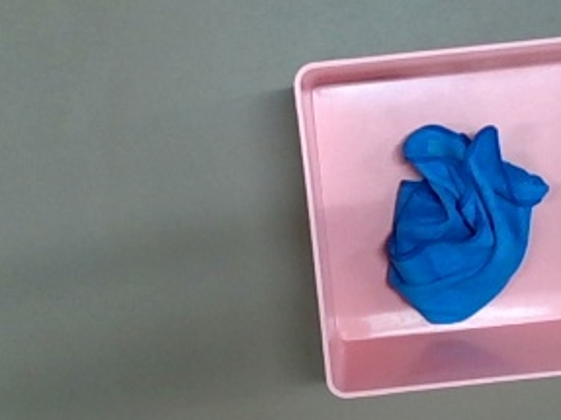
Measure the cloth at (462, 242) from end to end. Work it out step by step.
Physical size ≈ 16.2 cm
Edges: (450, 324), (481, 129)
Size in the image = √((481 − 450)² + (324 − 129)²) = 197 px
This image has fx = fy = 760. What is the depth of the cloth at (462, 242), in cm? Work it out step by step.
Distance = focal length × physical size ÷ size in the image = 760 × 16.2 ÷ 197 = 62.5 cm
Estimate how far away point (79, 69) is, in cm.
60.2
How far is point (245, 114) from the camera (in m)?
0.61
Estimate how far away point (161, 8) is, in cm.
59.2
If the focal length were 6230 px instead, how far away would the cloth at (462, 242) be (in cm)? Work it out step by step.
Distance = focal length × physical size ÷ size in the image = 6230 × 16.2 ÷ 197 = 512.3 cm
